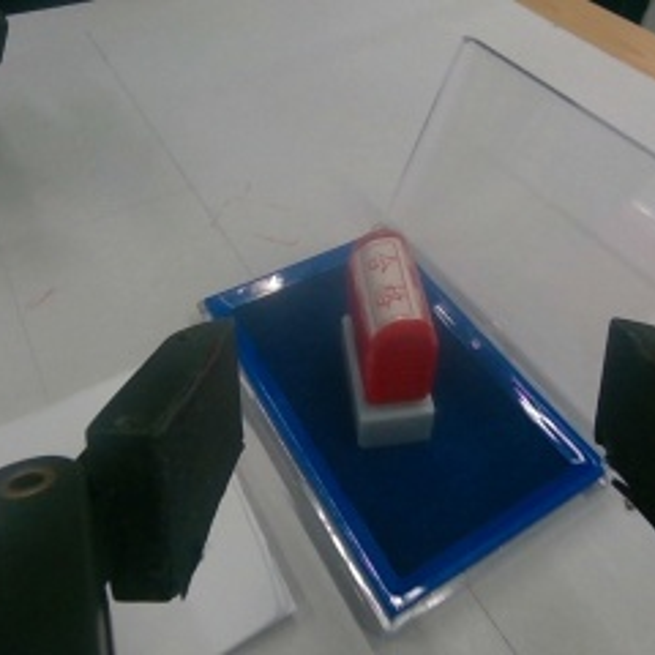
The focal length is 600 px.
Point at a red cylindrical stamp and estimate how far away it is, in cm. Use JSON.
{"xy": [394, 331], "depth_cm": 15.9}
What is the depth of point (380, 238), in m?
0.178
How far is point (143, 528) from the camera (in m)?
0.070
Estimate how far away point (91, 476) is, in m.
0.068
